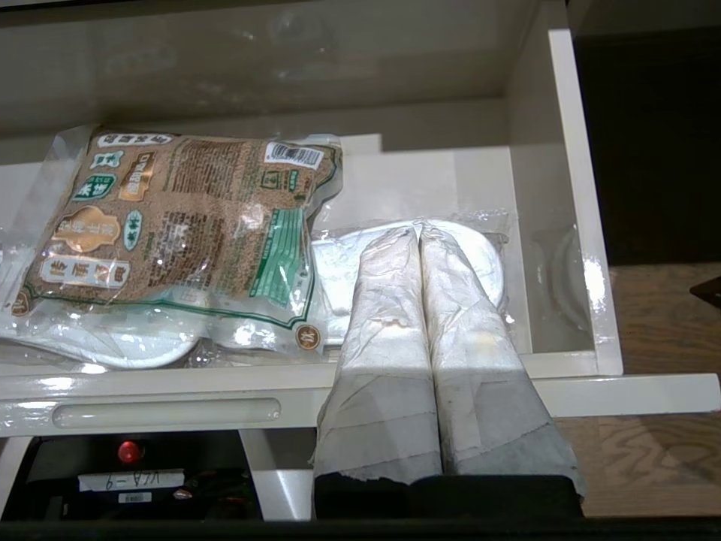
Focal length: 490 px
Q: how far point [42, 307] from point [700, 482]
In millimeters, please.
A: 981 millimeters.
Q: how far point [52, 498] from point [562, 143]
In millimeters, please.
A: 700 millimeters.
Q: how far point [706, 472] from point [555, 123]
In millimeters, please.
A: 772 millimeters.
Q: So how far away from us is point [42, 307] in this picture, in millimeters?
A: 437 millimeters.
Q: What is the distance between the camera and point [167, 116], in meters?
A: 0.530 meters.
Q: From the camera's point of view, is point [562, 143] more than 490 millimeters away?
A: No.
